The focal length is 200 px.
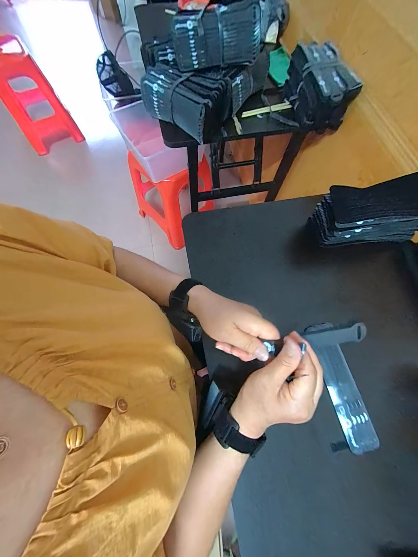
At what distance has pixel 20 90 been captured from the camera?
3.909 ft

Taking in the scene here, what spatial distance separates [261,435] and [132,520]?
0.168 m

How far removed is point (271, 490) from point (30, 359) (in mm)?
561

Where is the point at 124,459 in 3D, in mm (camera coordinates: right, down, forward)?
(-72, 154, 172)

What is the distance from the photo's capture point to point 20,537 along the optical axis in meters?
0.120

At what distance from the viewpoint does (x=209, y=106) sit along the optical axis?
47.1cm

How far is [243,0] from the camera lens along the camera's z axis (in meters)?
0.456

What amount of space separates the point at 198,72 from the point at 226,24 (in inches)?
3.91

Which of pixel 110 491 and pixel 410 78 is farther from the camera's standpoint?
pixel 410 78

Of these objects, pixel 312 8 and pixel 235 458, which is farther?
pixel 312 8

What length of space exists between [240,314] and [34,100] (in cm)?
187.4

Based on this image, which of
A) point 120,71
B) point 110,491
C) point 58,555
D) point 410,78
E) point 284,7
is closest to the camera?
point 58,555

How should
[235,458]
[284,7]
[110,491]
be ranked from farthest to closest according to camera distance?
[284,7] → [235,458] → [110,491]

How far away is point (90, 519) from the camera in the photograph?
0.467 ft

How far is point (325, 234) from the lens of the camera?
1.356ft

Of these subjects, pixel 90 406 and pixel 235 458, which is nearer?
pixel 90 406

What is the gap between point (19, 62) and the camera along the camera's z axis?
3.503 feet

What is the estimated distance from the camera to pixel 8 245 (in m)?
0.181

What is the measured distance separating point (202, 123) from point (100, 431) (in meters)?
0.608

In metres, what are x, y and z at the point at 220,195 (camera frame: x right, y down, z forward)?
(0.047, -0.326, 0.795)

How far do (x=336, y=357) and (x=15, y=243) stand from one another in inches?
19.60

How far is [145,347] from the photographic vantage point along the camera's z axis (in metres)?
0.236

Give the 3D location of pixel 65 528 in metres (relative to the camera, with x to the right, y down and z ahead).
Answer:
(-0.095, 0.166, 0.135)
